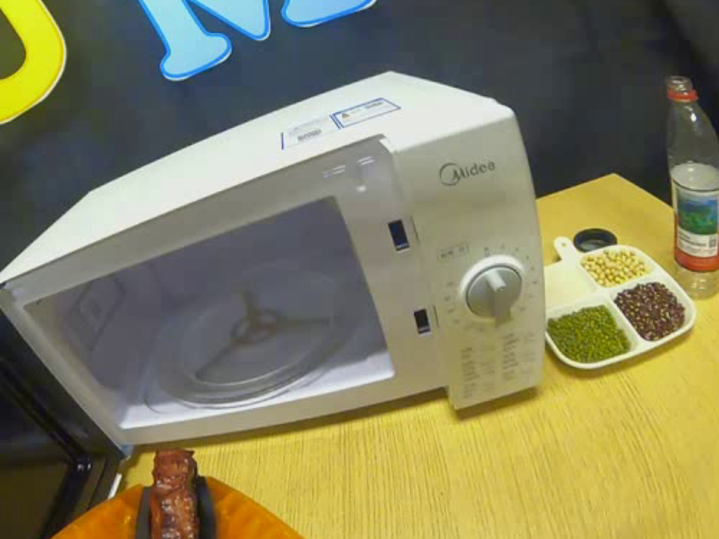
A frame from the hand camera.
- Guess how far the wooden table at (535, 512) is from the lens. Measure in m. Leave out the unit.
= 0.254
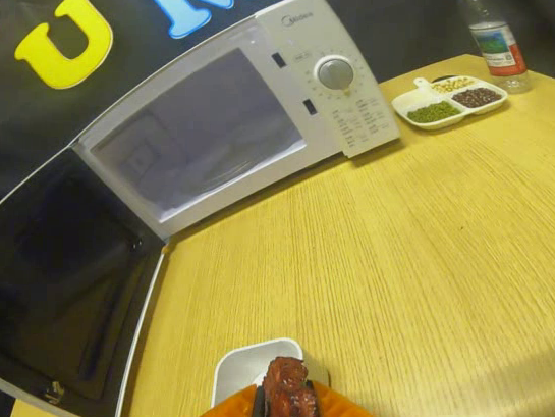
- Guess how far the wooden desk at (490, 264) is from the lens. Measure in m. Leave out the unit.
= 0.189
